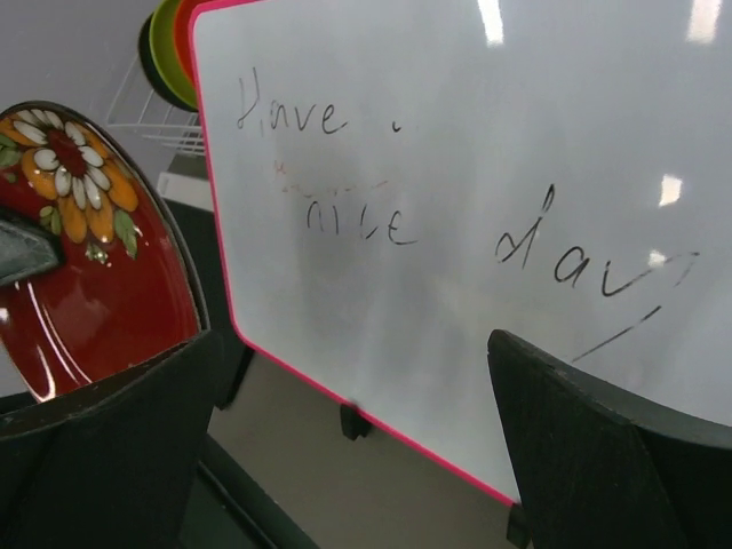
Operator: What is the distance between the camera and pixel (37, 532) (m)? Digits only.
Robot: 0.067
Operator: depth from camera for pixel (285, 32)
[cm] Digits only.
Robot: 28.3
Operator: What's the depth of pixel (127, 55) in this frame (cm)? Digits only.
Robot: 66.7
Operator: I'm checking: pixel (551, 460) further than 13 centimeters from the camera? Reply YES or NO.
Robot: NO
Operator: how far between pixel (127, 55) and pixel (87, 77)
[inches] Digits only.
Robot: 2.7
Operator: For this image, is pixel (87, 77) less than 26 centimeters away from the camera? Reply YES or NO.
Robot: NO
